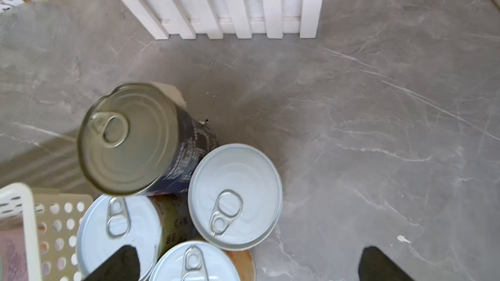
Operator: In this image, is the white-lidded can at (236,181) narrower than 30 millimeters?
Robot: no
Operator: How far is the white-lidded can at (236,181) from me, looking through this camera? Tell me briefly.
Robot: 188 millimeters, roughly.
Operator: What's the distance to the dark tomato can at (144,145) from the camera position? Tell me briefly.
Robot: Roughly 156 millimeters from the viewpoint.
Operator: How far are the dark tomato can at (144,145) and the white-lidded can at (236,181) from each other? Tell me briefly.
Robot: Roughly 73 millimeters.
